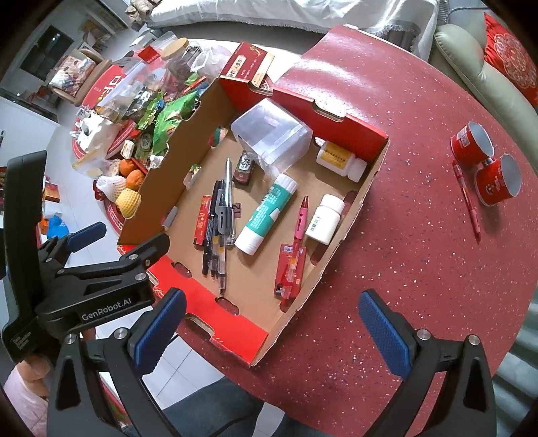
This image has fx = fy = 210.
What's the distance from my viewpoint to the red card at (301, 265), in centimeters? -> 26.2 centimeters, roughly.
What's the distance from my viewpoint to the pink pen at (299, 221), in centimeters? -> 26.0 centimeters, roughly.
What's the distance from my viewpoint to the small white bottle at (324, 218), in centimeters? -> 24.1 centimeters, roughly.
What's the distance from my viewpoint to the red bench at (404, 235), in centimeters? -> 24.9 centimeters, roughly.
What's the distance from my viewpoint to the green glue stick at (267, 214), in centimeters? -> 25.7 centimeters, roughly.
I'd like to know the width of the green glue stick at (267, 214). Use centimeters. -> Approximately 2.8 centimeters.
